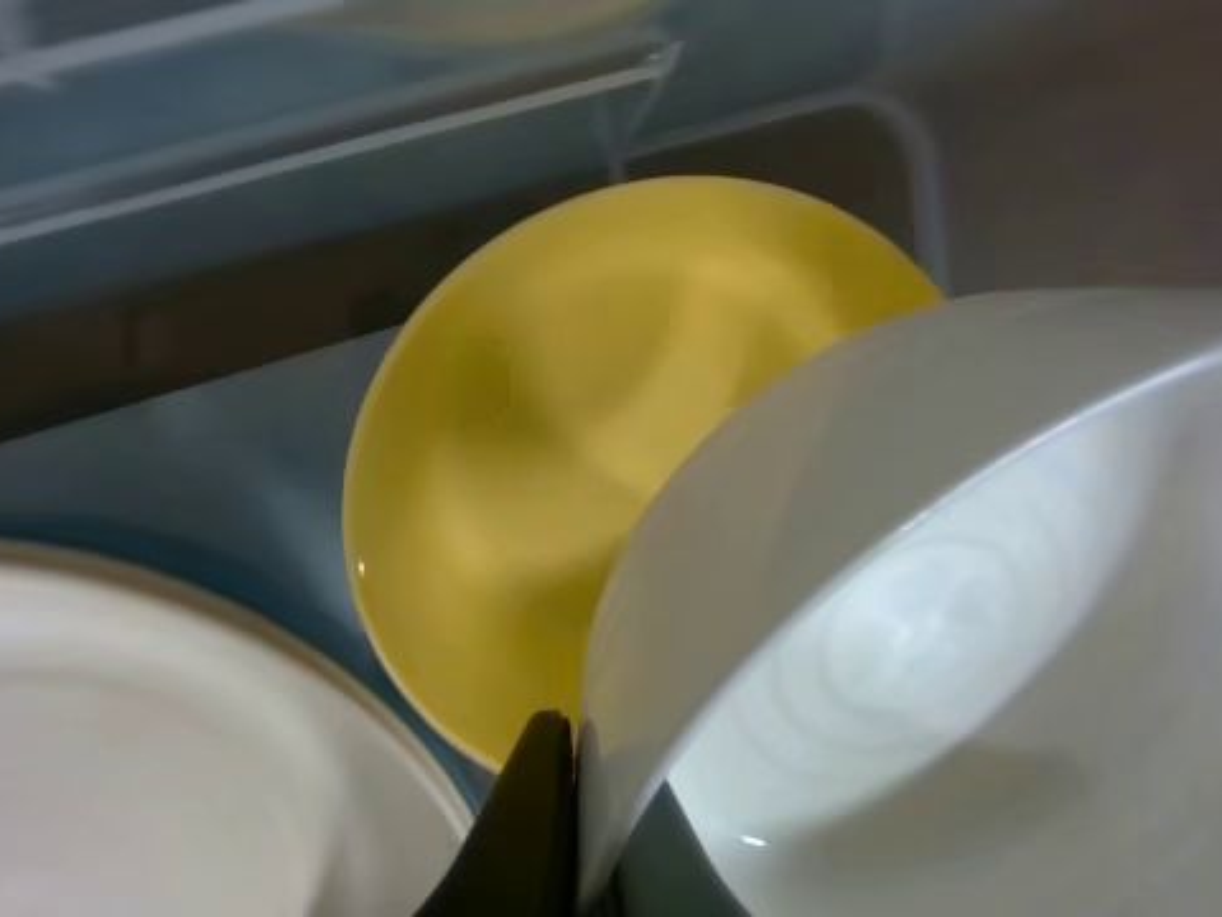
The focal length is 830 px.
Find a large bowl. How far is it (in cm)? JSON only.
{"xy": [665, 291], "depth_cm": 17.1}
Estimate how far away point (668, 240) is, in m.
0.165
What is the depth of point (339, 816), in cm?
19.1
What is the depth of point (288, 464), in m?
0.194
